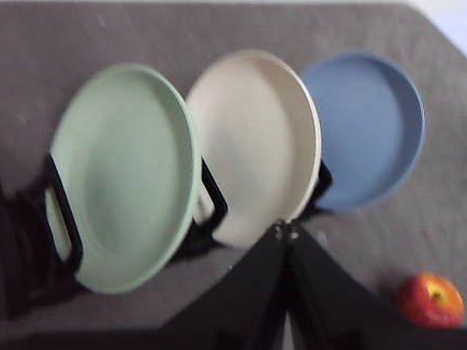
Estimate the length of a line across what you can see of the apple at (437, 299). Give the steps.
Actual size ≈ 6.9 cm
Edge pixels: (395, 299), (462, 299)
Apparent size = 462 − 395 = 67 px
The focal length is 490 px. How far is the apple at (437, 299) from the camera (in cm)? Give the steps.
Depth = focal length × actual size ÷ apparent size = 490 × 6.9 ÷ 67 = 50.5 cm
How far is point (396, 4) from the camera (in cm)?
110.5
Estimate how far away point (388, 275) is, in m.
0.591
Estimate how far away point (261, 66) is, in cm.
50.5
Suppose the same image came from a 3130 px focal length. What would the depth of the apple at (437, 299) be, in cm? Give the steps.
Depth = focal length × actual size ÷ apparent size = 3130 × 6.9 ÷ 67 = 322.3 cm
